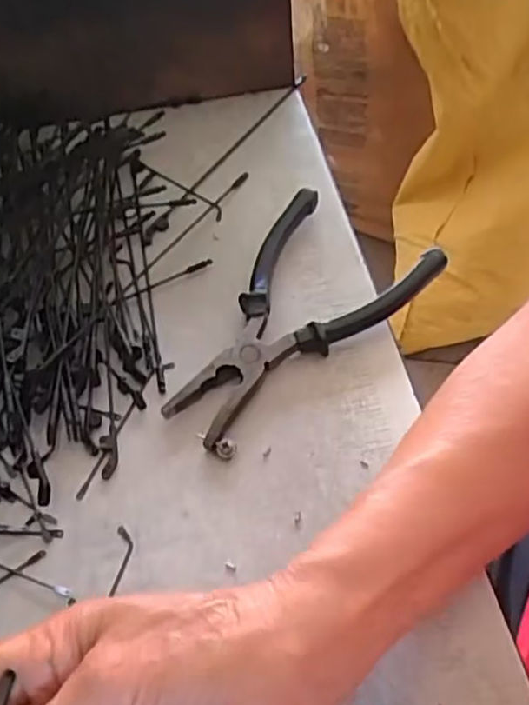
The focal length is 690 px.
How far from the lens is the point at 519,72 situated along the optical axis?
3.165 feet

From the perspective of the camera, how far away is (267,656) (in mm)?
221

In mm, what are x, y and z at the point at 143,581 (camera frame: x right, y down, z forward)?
(-55, 103, 319)

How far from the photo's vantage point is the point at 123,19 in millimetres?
467

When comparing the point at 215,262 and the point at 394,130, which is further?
the point at 394,130

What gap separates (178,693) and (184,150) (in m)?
0.368

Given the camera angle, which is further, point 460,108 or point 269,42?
point 460,108

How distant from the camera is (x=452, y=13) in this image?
2.797 feet

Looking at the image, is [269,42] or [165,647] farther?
[269,42]

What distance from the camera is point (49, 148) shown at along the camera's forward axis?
0.468 metres

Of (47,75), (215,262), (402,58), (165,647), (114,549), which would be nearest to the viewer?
(165,647)

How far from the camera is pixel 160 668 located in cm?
21.6

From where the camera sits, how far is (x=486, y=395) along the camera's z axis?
0.960ft

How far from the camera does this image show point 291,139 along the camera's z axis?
19.41 inches

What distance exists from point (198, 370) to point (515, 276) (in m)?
0.886

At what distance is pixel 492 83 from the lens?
981mm

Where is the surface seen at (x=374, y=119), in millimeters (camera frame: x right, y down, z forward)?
(196, -414, 1205)

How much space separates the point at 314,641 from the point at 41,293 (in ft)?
0.848

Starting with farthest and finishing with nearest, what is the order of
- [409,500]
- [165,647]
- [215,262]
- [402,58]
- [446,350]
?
[446,350]
[402,58]
[215,262]
[409,500]
[165,647]

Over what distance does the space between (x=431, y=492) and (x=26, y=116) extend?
401mm

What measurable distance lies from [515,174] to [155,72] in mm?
739

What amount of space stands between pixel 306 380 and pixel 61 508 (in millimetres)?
140

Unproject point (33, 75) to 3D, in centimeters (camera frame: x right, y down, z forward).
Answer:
(-16.4, -19.7, 48.8)
